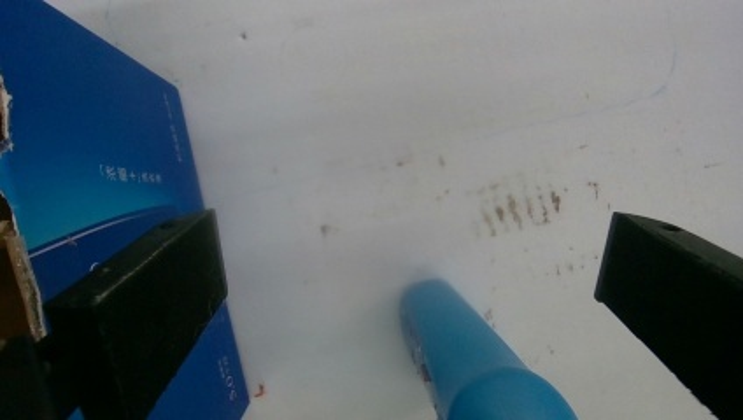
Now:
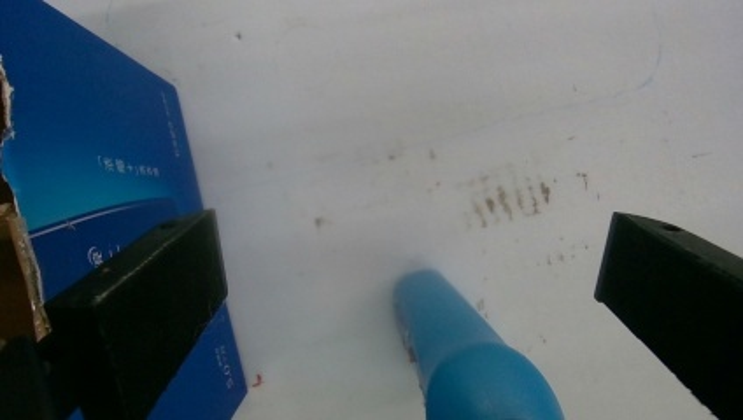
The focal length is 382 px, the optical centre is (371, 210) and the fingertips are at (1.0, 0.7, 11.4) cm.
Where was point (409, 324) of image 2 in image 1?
[421, 339]
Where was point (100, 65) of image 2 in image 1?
[101, 67]
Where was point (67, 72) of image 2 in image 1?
[67, 76]
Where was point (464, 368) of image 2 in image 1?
[488, 396]
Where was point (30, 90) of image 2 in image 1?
[29, 95]
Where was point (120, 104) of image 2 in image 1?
[121, 108]
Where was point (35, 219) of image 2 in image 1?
[35, 237]
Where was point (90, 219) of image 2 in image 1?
[91, 233]
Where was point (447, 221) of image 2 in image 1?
[456, 229]
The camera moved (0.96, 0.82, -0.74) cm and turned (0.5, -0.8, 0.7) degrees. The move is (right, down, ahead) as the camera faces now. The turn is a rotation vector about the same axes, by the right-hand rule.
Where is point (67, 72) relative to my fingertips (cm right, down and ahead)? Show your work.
In image 1: (67, 76)
Lens distortion: small
Corrected for the turn = (67, 76) rotated by (-0.5, 0.8, -0.7) degrees = (75, 85)
Shift in y = 85 − 72 = 13 px
Pixels from centre = 85 − 210 = -125 px
Depth = (focal length × move down − pixels from centre × move ahead) / shift = (382 × 0.82 − (-125) × (-0.74)) / 13 = (313.24 − 92.5) / 13 = 220.74 / 13 = 17.0 cm
Right of the camera ≈ -13.7 cm
Down from the camera ≈ -6.2 cm
From the fingertips = (right, down, depth) − fingertips = (-13.7, -6.2, 17.0) − (1.0, 0.7, 11.4) = (-14.7, -6.9, 5.6) cm
Would closing now pinch that exact spot? no
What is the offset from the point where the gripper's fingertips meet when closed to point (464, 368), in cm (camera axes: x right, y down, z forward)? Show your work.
In image 1: (488, 396)
Lens distortion: small
Corrected for the turn = (488, 396) rotated by (-0.5, 0.8, -0.7) degrees = (497, 399)
Shift in x = 497 − 464 = 33 px
Pixels from centre = 497 − 371 = 126 px
Depth = (focal length × move right − pixels from centre × move ahead) / shift = (382 × 0.96 − 126 × (-0.74)) / 33 = (366.72 − (-93.24)) / 33 = 459.96 / 33 = 13.9 cm
Right of the camera = (x − centre x) × depth / focal length = (464 − 371) × 13.9 / 382 = 3.4 cm
Down from the camera = (y − centre y) × depth / focal length = (368 − 210) × 13.9 / 382 = 5.7 cm
From the fingertips = (right, down, depth) − fingertips = (3.4, 5.7, 13.9) − (1.0, 0.7, 11.4) = (2.4, 5.0, 2.5) cm
Would closing now pinch that exact spot? no
